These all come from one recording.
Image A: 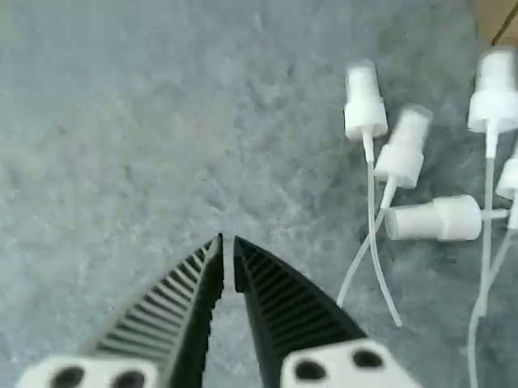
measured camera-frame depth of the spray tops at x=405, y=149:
0.190 m.
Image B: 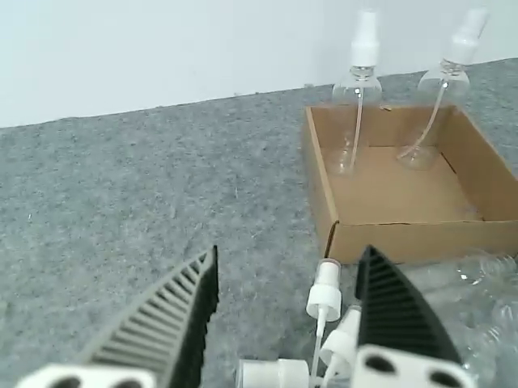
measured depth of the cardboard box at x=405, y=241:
0.303 m.
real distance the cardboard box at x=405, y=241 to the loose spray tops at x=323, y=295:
0.091 m.
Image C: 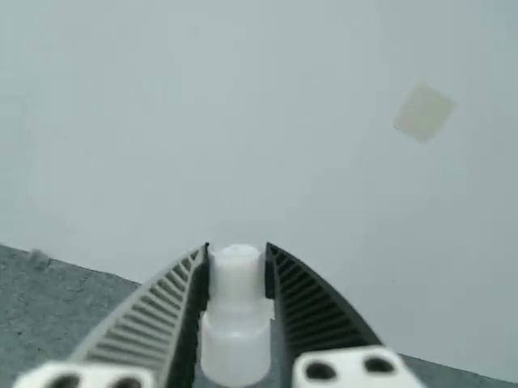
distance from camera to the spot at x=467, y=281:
0.538 m.
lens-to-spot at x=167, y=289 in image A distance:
0.101 m.
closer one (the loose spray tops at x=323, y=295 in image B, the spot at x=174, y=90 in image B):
The loose spray tops at x=323, y=295 in image B.
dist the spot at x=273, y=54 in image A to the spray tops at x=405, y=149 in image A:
0.106 m.
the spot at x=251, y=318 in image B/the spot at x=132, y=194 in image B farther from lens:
The spot at x=132, y=194 in image B.
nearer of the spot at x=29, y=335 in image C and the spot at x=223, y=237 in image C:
The spot at x=29, y=335 in image C.
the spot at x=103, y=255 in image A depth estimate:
0.250 m.
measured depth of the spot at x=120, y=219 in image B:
0.357 m.
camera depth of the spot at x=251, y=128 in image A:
0.230 m.
